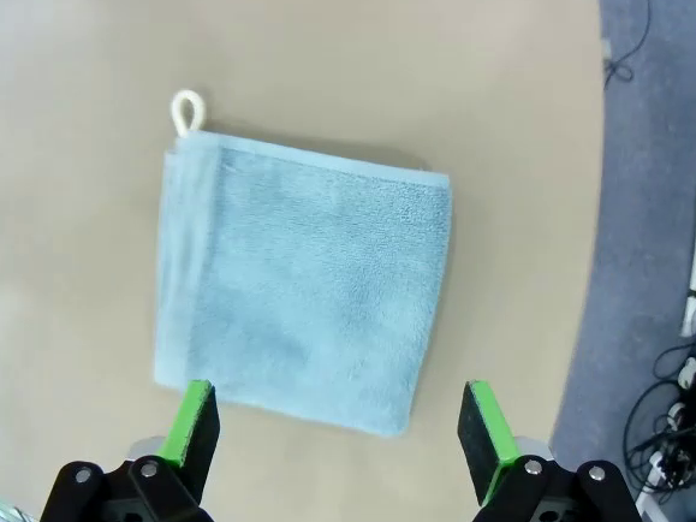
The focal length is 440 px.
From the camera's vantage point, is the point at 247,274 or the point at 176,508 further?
the point at 247,274

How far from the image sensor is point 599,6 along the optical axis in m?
0.228

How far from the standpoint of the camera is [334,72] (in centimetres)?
25.3

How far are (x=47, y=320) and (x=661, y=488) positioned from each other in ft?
5.986

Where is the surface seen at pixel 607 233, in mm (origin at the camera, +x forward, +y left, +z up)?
(1108, -753, 79)

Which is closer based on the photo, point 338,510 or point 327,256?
point 327,256

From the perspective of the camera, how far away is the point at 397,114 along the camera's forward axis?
25.5cm

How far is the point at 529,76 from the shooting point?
24.4 cm

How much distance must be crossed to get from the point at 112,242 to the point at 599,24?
0.377 m

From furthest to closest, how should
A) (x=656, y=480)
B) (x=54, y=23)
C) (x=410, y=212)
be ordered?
1. (x=656, y=480)
2. (x=54, y=23)
3. (x=410, y=212)

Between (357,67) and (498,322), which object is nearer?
(357,67)

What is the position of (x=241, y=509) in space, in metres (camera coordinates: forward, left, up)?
(0.319, 0.090, -0.210)

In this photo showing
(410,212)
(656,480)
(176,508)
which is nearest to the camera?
(176,508)

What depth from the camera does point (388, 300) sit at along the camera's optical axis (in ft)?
0.833

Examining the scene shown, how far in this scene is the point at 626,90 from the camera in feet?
3.365

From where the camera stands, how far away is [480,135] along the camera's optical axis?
25.3cm

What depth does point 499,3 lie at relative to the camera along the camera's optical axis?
236mm

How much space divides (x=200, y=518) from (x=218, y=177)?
0.210m

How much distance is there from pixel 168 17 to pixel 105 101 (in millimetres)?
76

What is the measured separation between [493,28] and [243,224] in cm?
20.1

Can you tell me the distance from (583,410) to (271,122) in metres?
1.362

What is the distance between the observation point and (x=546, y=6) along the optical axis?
0.233 meters

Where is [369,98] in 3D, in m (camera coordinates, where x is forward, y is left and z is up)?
(0.255, -0.013, 0.100)
